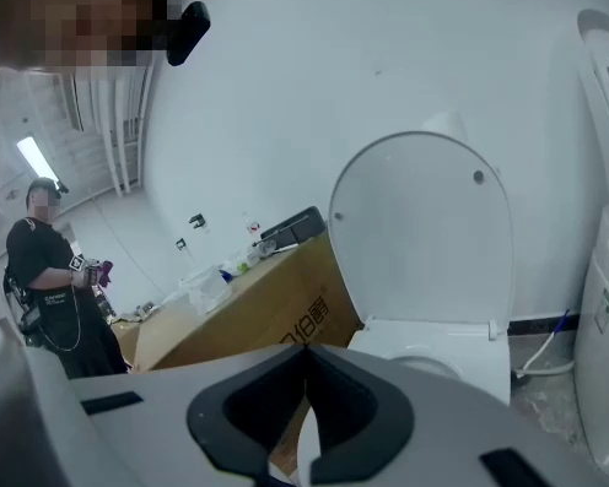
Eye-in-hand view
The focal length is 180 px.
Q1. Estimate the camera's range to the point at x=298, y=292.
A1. It's about 58.3 centimetres away.

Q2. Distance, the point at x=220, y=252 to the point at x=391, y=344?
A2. Roughly 167.3 centimetres.

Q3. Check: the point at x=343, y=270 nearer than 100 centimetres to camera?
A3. Yes

